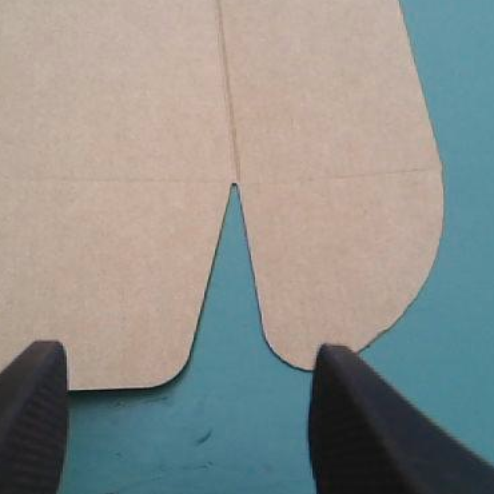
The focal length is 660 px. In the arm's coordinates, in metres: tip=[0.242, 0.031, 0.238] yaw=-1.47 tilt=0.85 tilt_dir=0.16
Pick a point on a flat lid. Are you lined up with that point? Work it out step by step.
Flat lid: at (38, 262)
Where the gripper would land, going straight down: (207, 483)
Offset right in the image ≈ -0.073 m
Offset up in the image ≈ 0.089 m
Image right, in the arm's axes = (cos(yaw), sin(yaw)) = (cos(-1.47), sin(-1.47)) = (0.101, -0.995)
Image up, in the arm's axes = (-sin(yaw), cos(yaw)) = (0.995, 0.101)
Move = offset right × image right + offset up × image up = -0.073 × (0.101, -0.995) + 0.089 × (0.995, 0.101) = (0.081, 0.082) m
New position = tip + move = (0.242, 0.031) + (0.081, 0.082) = (0.323, 0.113) m
Distance to move = √(0.081² + 0.082²) = 0.115 m
Lined up (within 0.02 m)? 0.115 ≥ 0.02, so no
